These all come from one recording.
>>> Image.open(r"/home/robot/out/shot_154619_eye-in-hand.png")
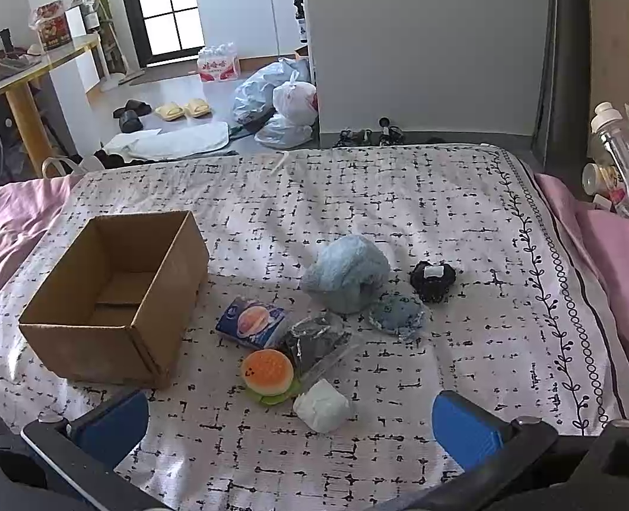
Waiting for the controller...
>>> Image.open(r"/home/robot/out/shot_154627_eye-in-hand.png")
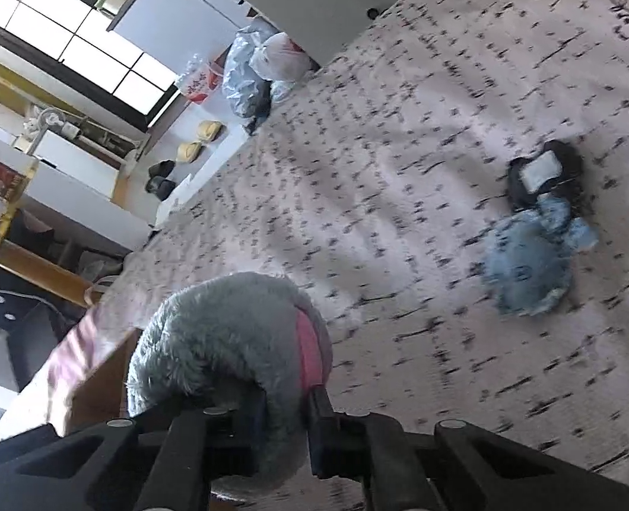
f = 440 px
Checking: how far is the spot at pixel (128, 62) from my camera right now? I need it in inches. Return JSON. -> {"result_in": 107.3}
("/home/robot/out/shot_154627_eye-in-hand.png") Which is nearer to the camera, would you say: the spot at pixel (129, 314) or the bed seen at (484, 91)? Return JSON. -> {"result": "bed seen at (484, 91)"}
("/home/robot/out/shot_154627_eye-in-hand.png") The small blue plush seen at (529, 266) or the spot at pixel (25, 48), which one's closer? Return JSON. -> {"result": "small blue plush seen at (529, 266)"}
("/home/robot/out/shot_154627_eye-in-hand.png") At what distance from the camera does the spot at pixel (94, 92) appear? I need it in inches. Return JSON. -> {"result_in": 109.7}
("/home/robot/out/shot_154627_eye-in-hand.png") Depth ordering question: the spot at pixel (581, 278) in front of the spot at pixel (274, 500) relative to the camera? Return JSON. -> {"result": true}
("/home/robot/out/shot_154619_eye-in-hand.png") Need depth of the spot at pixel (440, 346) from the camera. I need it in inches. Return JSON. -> {"result_in": 17.5}
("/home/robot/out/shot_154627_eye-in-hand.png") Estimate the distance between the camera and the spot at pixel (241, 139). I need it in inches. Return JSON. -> {"result_in": 67.0}
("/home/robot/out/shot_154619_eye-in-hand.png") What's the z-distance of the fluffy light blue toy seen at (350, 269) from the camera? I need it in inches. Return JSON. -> {"result_in": 18.1}
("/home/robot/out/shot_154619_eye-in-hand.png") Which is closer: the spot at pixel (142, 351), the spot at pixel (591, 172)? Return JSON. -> {"result": "spot at pixel (142, 351)"}
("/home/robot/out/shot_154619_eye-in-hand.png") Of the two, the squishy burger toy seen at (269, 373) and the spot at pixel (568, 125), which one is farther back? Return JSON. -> {"result": "spot at pixel (568, 125)"}
